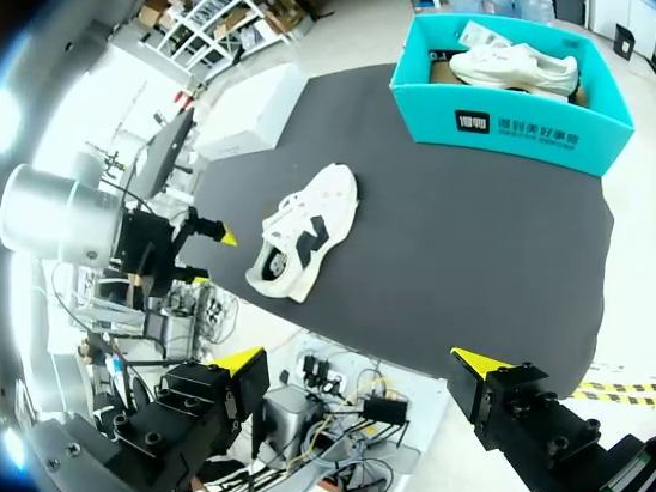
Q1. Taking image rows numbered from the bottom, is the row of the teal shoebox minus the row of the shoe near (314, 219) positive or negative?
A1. positive

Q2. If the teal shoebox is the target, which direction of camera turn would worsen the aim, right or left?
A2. left

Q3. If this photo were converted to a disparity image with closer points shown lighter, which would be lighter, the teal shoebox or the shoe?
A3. the teal shoebox

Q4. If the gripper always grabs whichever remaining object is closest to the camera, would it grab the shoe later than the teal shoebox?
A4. yes

